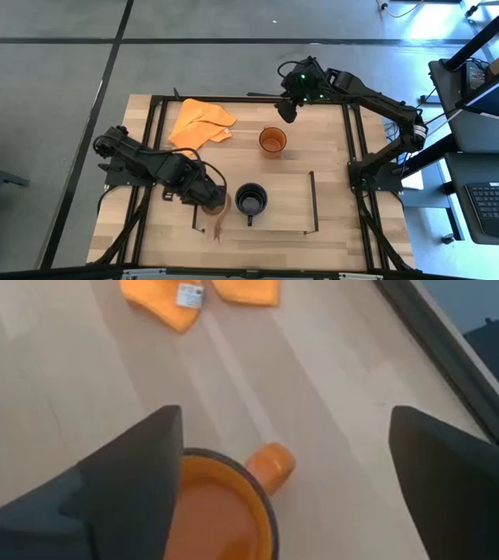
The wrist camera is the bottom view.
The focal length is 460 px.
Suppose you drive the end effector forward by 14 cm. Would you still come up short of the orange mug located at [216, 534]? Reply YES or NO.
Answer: YES
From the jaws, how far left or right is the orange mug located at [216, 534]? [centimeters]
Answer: 2.6 cm left
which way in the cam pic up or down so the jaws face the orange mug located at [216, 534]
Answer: down
